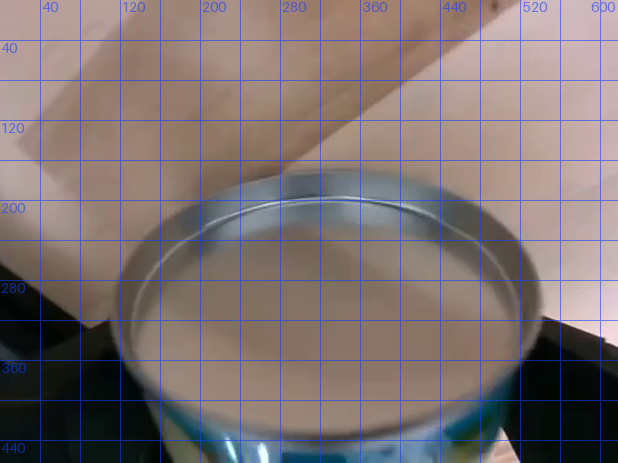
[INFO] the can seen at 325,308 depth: 3.3 inches
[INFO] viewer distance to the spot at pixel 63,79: 3.6 inches
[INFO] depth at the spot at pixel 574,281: 4.6 inches
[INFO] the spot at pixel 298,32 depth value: 3.4 inches
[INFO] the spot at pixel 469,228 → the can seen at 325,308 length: 1.6 inches
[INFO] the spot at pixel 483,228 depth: 3.9 inches
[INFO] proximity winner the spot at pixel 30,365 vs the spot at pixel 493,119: The spot at pixel 30,365
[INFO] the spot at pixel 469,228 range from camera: 3.9 inches
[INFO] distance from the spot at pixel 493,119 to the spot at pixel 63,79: 3.8 inches
